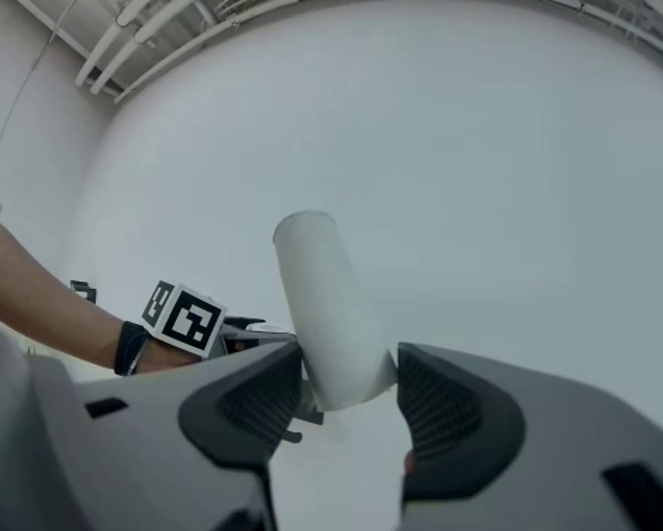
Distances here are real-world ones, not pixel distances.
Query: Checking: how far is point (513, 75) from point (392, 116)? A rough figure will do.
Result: 38 cm.
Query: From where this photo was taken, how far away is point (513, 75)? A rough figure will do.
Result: 29 cm.
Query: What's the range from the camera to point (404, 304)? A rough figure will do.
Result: 34 cm.
